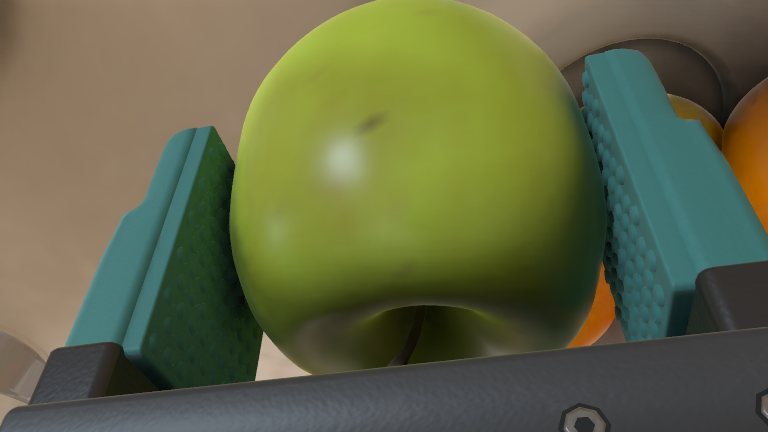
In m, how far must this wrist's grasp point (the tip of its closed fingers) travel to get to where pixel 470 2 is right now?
0.105

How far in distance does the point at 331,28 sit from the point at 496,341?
2.51 inches

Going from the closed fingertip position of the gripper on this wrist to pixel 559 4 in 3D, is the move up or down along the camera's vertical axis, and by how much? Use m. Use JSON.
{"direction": "up", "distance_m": 0.068}

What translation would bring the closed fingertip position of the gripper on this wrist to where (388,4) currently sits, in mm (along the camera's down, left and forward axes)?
(-27, 4, -20)

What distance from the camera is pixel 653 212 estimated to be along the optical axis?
3.30 inches

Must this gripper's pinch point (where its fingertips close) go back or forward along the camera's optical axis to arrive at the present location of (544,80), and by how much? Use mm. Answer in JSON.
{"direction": "back", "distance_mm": 25}

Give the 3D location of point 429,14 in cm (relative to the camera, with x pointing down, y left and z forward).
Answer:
(-3.4, -0.8, 10.6)

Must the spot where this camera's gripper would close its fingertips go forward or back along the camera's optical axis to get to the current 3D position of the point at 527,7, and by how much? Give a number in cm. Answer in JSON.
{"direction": "forward", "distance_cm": 9.7}

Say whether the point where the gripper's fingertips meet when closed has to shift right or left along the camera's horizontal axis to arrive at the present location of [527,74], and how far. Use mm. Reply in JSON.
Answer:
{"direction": "right", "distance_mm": 19}

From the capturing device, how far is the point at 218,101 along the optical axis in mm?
286

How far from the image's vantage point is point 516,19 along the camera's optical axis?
0.231 m

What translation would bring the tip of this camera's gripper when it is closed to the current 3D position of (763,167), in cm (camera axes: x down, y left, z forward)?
(-0.6, -13.3, 9.4)

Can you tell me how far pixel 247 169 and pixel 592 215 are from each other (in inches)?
2.27

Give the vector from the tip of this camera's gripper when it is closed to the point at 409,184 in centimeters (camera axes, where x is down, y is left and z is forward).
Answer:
(0.7, 0.2, -4.2)

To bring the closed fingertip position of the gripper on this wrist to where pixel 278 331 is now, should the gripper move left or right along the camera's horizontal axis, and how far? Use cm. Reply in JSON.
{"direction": "left", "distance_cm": 2.3}

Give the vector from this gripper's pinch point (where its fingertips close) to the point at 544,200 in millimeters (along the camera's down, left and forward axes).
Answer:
(9, -19, -39)

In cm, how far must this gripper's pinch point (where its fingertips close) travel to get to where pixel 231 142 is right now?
18.8

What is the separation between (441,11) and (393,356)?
6.4cm

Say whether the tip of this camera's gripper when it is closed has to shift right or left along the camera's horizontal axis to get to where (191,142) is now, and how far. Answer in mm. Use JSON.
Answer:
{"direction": "left", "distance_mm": 43}

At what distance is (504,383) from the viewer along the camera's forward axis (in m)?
0.064
